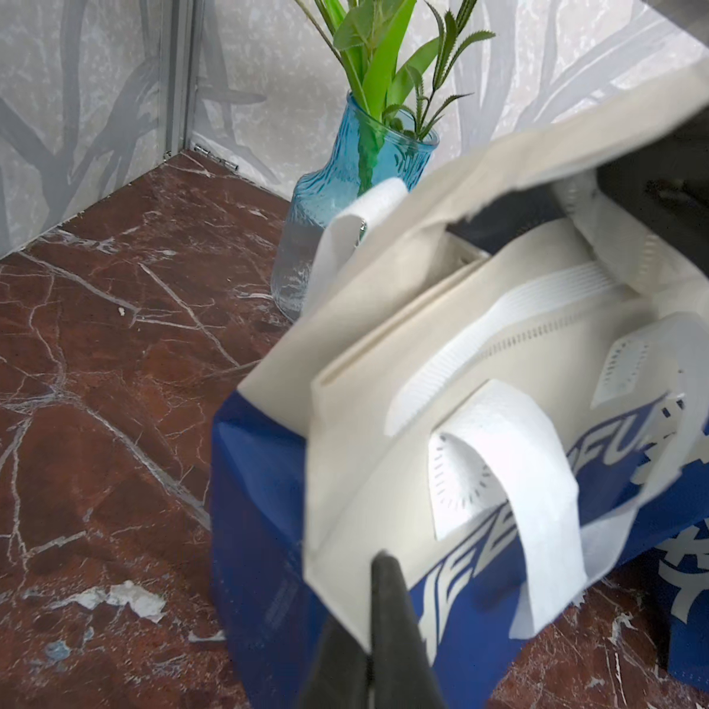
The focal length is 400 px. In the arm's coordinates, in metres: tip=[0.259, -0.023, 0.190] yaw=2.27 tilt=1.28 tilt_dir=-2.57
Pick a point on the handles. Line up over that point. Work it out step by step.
Handles: pixel (506, 468)
Spot straight below the gripper: (248, 681)
Offset right in the image ≈ 0.022 m
Offset up in the image ≈ 0.017 m
Image right, in the arm's axes = (cos(yaw), sin(yaw)) = (cos(2.27), sin(2.27)) = (-0.644, 0.765)
Image up, in the arm's axes = (-sin(yaw), cos(yaw)) = (-0.765, -0.644)
Move = offset right × image right + offset up × image up = 0.022 × (-0.644, 0.765) + 0.017 × (-0.765, -0.644) = (-0.027, 0.006) m
Goal = tip + move = (0.259, -0.023) + (-0.027, 0.006) = (0.232, -0.017) m
Length of the move = √((-0.027)² + 0.006²) = 0.028 m
Lined up before the move (within 0.02 m)? 0.028 ≥ 0.02, so no
